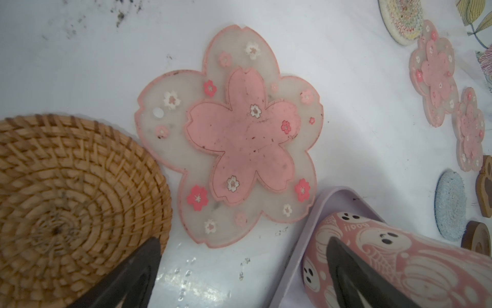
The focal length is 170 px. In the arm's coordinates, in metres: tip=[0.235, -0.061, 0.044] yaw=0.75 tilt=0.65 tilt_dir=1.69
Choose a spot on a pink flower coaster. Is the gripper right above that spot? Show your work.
Pink flower coaster: at (231, 138)
Where the gripper would land: (221, 225)
Offset right in the image: about 0.008 m
Offset up in the image: about 0.060 m
Image right, in the arm's axes = (cos(yaw), sin(yaw)) = (cos(0.75), sin(0.75)) = (0.732, 0.682)
Image up, in the arm's axes = (-sin(yaw), cos(yaw)) = (-0.682, 0.732)
Move = offset right * image right + offset up * image up = 0.008 * (0.732, 0.682) + 0.060 * (-0.682, 0.732) = (-0.035, 0.049) m
New position = tip + move = (0.235, -0.061) + (-0.035, 0.049) = (0.200, -0.012) m
Distance to move = sqrt((-0.035)^2 + 0.049^2) = 0.060 m
Lined up (within 0.02 m)? 0.060 >= 0.02, so no
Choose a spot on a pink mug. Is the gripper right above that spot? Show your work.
Pink mug: at (426, 266)
Where the gripper would land: (221, 225)
Offset right in the image: about 0.092 m
Offset up in the image: about -0.009 m
Image right, in the arm's axes = (cos(yaw), sin(yaw)) = (cos(0.75), sin(0.75)) = (0.732, 0.682)
Image up, in the arm's axes = (-sin(yaw), cos(yaw)) = (-0.682, 0.732)
Move = offset right * image right + offset up * image up = 0.092 * (0.732, 0.682) + (-0.009) * (-0.682, 0.732) = (0.073, 0.056) m
New position = tip + move = (0.235, -0.061) + (0.073, 0.056) = (0.308, -0.005) m
Distance to move = sqrt(0.073^2 + 0.056^2) = 0.092 m
Lined up (within 0.02 m)? 0.092 >= 0.02, so no
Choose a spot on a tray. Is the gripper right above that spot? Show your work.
Tray: at (297, 255)
Where the gripper would land: (221, 225)
Offset right in the image: about 0.062 m
Offset up in the image: about -0.029 m
Image right, in the arm's axes = (cos(yaw), sin(yaw)) = (cos(0.75), sin(0.75)) = (0.732, 0.682)
Image up, in the arm's axes = (-sin(yaw), cos(yaw)) = (-0.682, 0.732)
Move = offset right * image right + offset up * image up = 0.062 * (0.732, 0.682) + (-0.029) * (-0.682, 0.732) = (0.065, 0.021) m
New position = tip + move = (0.235, -0.061) + (0.065, 0.021) = (0.300, -0.040) m
Distance to move = sqrt(0.065^2 + 0.021^2) = 0.068 m
Lined up (within 0.02 m)? 0.068 >= 0.02, so no
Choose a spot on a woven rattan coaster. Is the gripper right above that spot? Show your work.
Woven rattan coaster: at (67, 192)
Where the gripper would land: (221, 225)
Offset right in the image: about -0.085 m
Offset up in the image: about 0.030 m
Image right, in the arm's axes = (cos(yaw), sin(yaw)) = (cos(0.75), sin(0.75)) = (0.732, 0.682)
Image up, in the arm's axes = (-sin(yaw), cos(yaw)) = (-0.682, 0.732)
Move = offset right * image right + offset up * image up = -0.085 * (0.732, 0.682) + 0.030 * (-0.682, 0.732) = (-0.083, -0.036) m
New position = tip + move = (0.235, -0.061) + (-0.083, -0.036) = (0.152, -0.097) m
Distance to move = sqrt((-0.083)^2 + (-0.036)^2) = 0.090 m
Lined up (within 0.02 m)? 0.090 >= 0.02, so no
